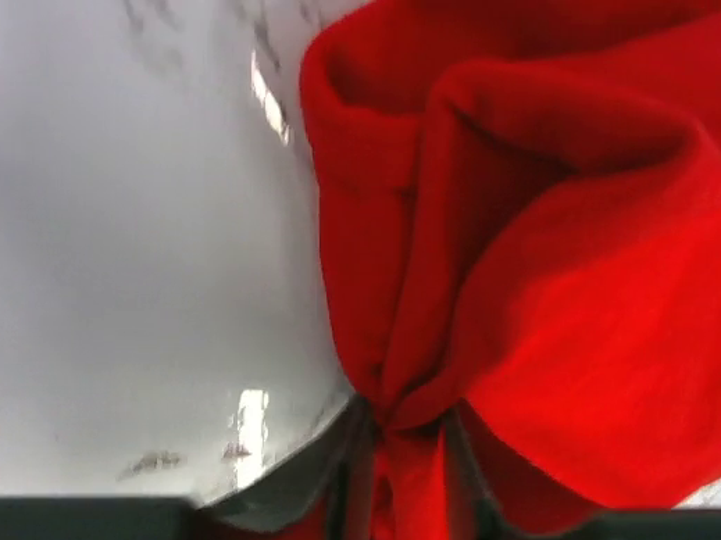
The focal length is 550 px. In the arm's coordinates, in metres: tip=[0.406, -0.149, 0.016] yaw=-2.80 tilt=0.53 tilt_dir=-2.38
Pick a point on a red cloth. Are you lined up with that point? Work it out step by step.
Red cloth: pixel (585, 195)
Spot straight below the gripper: (405, 400)
Gap right in the picture ≈ 0.033 m
Gap up in the picture ≈ 0.059 m
Picture right, in the arm's axes = (cos(yaw), sin(yaw)) = (cos(-2.80), sin(-2.80)) = (-0.942, -0.335)
Picture up, in the arm's axes = (-sin(yaw), cos(yaw)) = (0.335, -0.942)
Move = gap right × picture right + gap up × picture up = 0.033 × (-0.942, -0.335) + 0.059 × (0.335, -0.942) = (-0.011, -0.067) m
Target = tip + move = (0.406, -0.149) + (-0.011, -0.067) = (0.395, -0.216) m
Distance to move = √((-0.011)² + (-0.067)²) = 0.068 m
Lined up (within 0.02 m)? 0.068 ≥ 0.02, so no
